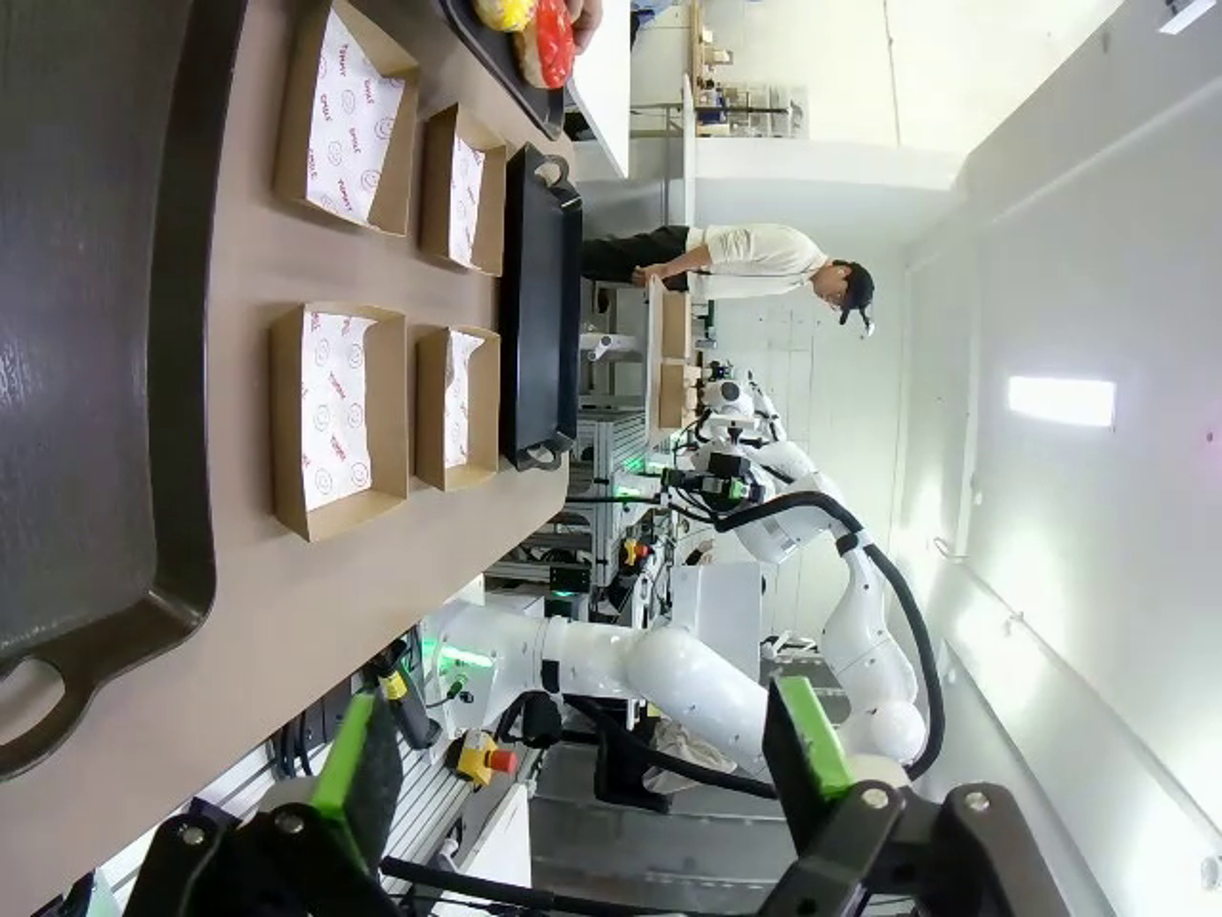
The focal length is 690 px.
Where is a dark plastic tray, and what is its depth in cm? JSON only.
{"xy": [541, 285], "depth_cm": 87.3}
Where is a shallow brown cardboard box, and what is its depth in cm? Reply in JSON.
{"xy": [346, 514], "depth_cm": 45.8}
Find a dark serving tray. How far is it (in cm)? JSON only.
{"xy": [107, 180], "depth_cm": 24.2}
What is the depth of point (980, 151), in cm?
331.4
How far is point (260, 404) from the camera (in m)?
0.385
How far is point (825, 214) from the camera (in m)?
4.199
